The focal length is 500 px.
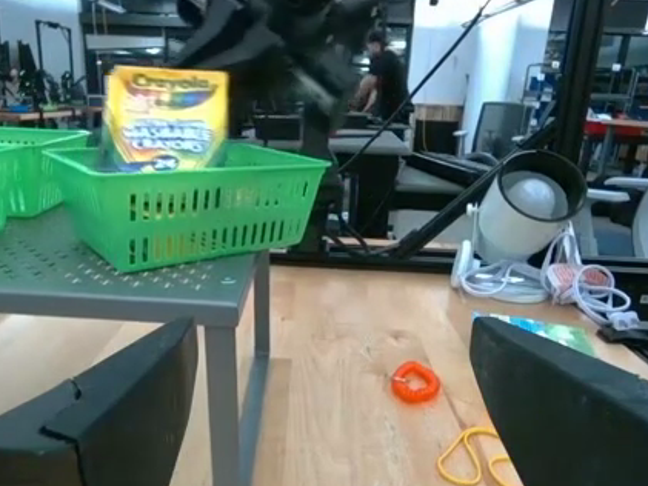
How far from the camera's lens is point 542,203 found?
2.140ft

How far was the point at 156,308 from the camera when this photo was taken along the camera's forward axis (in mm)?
236

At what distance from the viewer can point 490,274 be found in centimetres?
71.3

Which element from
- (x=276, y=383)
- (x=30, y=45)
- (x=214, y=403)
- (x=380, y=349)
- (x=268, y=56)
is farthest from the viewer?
(x=30, y=45)

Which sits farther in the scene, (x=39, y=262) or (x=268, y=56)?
(x=268, y=56)

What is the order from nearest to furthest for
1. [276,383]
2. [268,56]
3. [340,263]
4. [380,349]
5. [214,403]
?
[214,403] < [268,56] < [276,383] < [380,349] < [340,263]

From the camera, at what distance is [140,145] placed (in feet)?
1.000

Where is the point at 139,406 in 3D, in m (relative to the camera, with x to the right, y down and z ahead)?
(-0.028, 0.025, 0.073)

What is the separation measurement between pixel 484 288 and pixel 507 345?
24.47 inches

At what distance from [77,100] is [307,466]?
4.955 meters

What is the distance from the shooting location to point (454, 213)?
78.6 cm

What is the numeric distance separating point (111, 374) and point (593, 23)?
2.555 feet

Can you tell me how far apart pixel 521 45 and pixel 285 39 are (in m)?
4.400

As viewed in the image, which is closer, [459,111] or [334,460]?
[334,460]

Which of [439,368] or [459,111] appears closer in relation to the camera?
[439,368]

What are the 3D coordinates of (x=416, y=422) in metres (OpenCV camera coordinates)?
(0.075, 0.147, 0.412)

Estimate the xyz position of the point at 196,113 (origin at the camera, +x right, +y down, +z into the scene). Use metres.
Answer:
(-0.085, -0.087, 0.328)

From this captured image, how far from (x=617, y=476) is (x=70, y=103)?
5.156m

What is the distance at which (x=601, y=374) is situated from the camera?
0.257 ft

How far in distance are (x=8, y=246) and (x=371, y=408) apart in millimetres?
303

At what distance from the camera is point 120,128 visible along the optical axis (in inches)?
12.04

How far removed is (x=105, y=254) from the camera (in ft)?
0.917

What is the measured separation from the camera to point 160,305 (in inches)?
9.27
